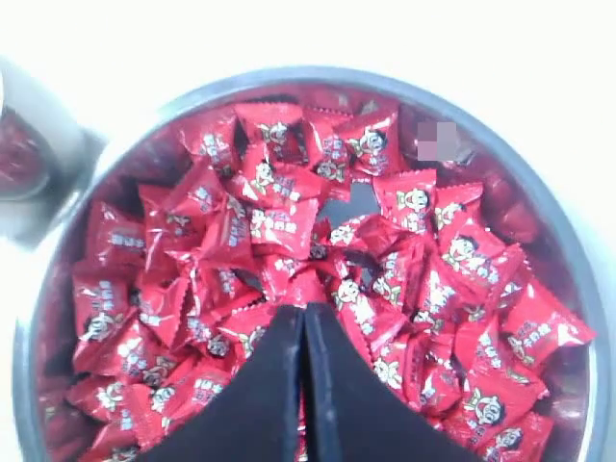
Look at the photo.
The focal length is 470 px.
Getting the TCP in line with the steel bowl at pixel (337, 78) takes 1.5 centimeters to the right and 5.3 centimeters up.
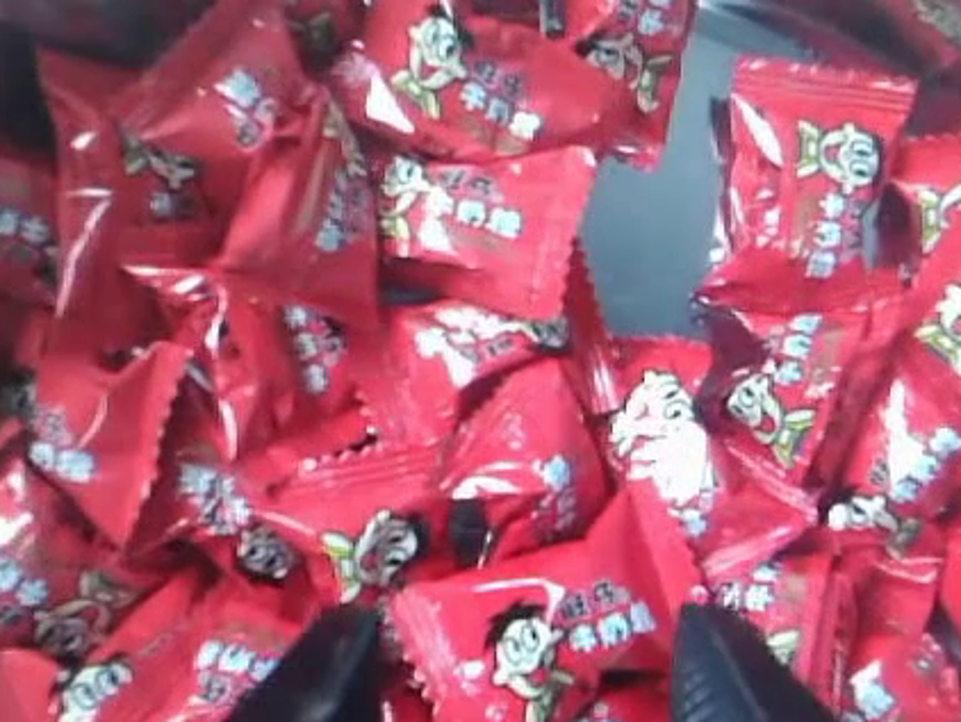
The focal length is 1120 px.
Getting the TCP in line with the red candies at pixel (848, 160) takes 5.0 centimeters to the right and 4.3 centimeters up.
